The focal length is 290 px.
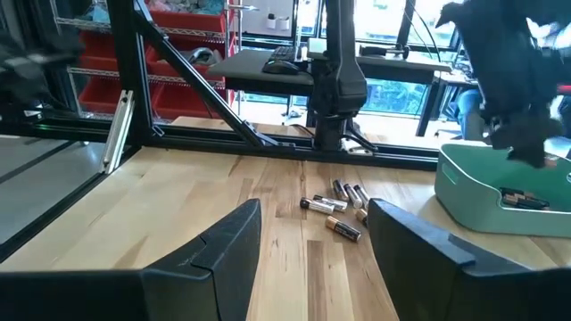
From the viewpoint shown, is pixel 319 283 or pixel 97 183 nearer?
pixel 319 283

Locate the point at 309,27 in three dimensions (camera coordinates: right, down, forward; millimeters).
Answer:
(187, -1353, 2926)

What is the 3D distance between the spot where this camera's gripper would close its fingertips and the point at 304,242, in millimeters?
259

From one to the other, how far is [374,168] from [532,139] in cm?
29.0

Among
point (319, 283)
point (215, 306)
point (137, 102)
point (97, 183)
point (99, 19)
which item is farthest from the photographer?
point (99, 19)

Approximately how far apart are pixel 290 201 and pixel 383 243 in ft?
1.13

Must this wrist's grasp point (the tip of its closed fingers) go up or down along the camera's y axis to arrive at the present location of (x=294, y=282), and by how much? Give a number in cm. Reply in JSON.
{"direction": "down", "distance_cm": 10.9}

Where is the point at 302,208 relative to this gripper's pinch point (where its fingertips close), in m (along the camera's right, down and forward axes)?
(0.006, 0.051, 0.309)

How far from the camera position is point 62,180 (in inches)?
17.11

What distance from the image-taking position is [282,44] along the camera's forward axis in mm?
2624

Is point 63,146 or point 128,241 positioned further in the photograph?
point 63,146

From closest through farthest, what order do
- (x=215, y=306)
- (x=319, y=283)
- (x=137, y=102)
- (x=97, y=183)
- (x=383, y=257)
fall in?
(x=215, y=306), (x=383, y=257), (x=319, y=283), (x=97, y=183), (x=137, y=102)

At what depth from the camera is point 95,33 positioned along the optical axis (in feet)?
6.72

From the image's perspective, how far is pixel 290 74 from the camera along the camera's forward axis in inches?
38.09

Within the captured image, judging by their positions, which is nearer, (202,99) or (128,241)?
(128,241)

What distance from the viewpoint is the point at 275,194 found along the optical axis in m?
0.44

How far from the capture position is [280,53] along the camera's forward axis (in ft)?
3.80

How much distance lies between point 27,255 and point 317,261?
311mm

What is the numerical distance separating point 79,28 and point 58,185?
2.21m

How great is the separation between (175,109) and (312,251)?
84.21 inches

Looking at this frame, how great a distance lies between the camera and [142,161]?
0.50m

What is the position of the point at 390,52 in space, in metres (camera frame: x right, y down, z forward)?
(0.330, -0.359, 0.953)

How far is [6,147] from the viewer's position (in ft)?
1.70

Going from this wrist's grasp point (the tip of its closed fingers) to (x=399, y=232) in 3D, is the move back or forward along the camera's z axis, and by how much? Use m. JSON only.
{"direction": "back", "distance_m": 0.028}

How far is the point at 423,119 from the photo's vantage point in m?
2.43

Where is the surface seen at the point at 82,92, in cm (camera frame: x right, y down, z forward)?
(-163.4, -53.4, 224.4)

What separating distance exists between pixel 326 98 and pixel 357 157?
13.2 centimetres
